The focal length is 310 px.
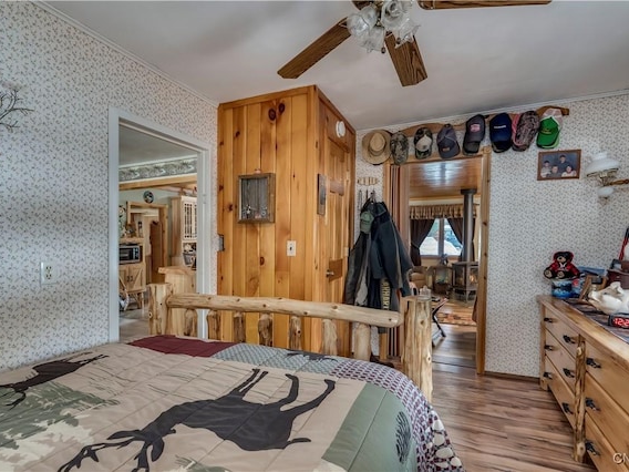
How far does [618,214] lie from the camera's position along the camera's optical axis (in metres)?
2.60

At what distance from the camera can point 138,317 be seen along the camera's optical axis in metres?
4.87

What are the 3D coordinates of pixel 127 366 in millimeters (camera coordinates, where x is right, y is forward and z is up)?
(-768, 1250, -535)

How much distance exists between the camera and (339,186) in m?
2.97

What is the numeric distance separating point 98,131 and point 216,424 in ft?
5.52

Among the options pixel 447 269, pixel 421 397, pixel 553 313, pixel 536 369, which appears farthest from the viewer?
pixel 447 269

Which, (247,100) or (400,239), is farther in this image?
(400,239)

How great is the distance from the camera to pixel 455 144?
3006 millimetres

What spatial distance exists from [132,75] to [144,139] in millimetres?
1774

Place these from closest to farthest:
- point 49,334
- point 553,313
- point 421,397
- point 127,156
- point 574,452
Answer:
point 421,397 → point 49,334 → point 574,452 → point 553,313 → point 127,156

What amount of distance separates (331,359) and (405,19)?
1365mm

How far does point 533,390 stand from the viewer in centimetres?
269

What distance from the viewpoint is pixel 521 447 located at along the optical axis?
1953 mm

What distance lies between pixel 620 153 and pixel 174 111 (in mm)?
3515

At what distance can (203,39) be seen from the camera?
1760 millimetres

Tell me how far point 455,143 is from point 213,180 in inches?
89.4

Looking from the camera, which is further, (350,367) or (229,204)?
(229,204)

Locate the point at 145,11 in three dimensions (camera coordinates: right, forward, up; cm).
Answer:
(-85, 153, 112)

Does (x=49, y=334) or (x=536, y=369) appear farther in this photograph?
(x=536, y=369)

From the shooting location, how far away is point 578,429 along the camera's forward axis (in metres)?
1.86

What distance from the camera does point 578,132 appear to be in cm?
272

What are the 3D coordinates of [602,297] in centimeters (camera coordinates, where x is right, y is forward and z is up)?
(164, 184, -35)

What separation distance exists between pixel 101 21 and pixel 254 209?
1.43 metres
